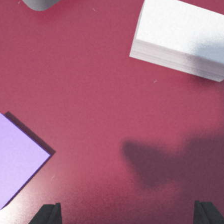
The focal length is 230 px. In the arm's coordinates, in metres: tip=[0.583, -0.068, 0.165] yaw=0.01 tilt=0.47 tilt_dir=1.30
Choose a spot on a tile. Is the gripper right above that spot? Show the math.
Tile: pixel (4, 161)
Where the gripper would land: (111, 183)
Error right in the picture ≈ -0.095 m
Error up in the picture ≈ 0.022 m
Picture right, in the arm's axes = (cos(yaw), sin(yaw)) = (cos(0.01), sin(0.01)) = (1.000, 0.010)
Picture up, in the arm's axes = (-sin(yaw), cos(yaw)) = (-0.010, 1.000)
Move = error right * picture right + error up * picture up = -0.095 * (1.000, 0.010) + 0.022 * (-0.010, 1.000) = (-0.095, 0.021) m
Target = tip + move = (0.583, -0.068) + (-0.095, 0.021) = (0.488, -0.047) m
Length of the move = sqrt((-0.095)^2 + 0.021^2) = 0.097 m
Lined up (within 0.02 m)? 0.097 >= 0.02, so no
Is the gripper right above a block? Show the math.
Block: pixel (188, 38)
Where the gripper would land: (111, 183)
Error right in the picture ≈ 0.068 m
Error up in the picture ≈ 0.134 m
Picture right, in the arm's axes = (cos(yaw), sin(yaw)) = (cos(0.01), sin(0.01)) = (1.000, 0.010)
Picture up, in the arm's axes = (-sin(yaw), cos(yaw)) = (-0.010, 1.000)
Move = error right * picture right + error up * picture up = 0.068 * (1.000, 0.010) + 0.134 * (-0.010, 1.000) = (0.067, 0.135) m
Target = tip + move = (0.583, -0.068) + (0.067, 0.135) = (0.650, 0.067) m
Length of the move = sqrt(0.067^2 + 0.135^2) = 0.151 m
Lined up (within 0.02 m)? 0.151 >= 0.02, so no
